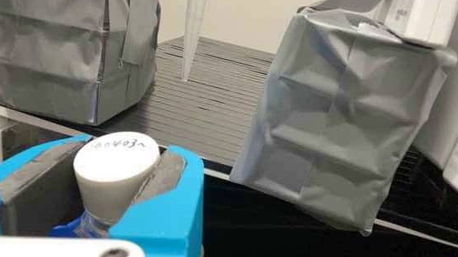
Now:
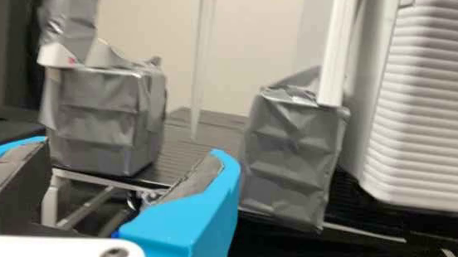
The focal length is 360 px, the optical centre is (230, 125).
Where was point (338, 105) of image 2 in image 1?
[442, 44]
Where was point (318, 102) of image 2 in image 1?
[403, 35]
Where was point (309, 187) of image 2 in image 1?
[362, 173]
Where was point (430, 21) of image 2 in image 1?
out of view
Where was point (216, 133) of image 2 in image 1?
[227, 70]
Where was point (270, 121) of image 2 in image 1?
[313, 63]
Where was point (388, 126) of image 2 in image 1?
out of view
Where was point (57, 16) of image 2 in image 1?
out of view
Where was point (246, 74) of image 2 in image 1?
out of view
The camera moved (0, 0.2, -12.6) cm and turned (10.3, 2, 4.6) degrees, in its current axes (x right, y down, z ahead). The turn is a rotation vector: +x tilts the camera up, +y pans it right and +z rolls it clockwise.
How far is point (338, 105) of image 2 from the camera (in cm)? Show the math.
Match in image 1: (442, 44)
Lens distortion: small
Without the rotation = (442, 44) rotated by (-10.3, -2, -4.6) degrees = (416, 96)
Shift in x = 416 − 338 = 78 px
Pixels from centre = 416 − 230 = 186 px
Depth = (focal length × move right − pixels from centre × move ahead) ÷ shift = (360 × 0 − 186 × (-12.6)) ÷ 78 = (0 − (-2343.6)) ÷ 78 = 2343.6 ÷ 78 = 30.0 cm
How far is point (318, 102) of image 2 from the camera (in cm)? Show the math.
Match in image 1: (403, 35)
Lens distortion: small
Without the rotation = (403, 35) rotated by (-10.3, -2, -4.6) degrees = (378, 90)
Shift in x = 378 − 318 = 60 px
Pixels from centre = 378 − 230 = 148 px
Depth = (focal length × move right − pixels from centre × move ahead) ÷ shift = (360 × 0 − 148 × (-12.6)) ÷ 60 = (0 − (-1864.8)) ÷ 60 = 1864.8 ÷ 60 = 31.1 cm
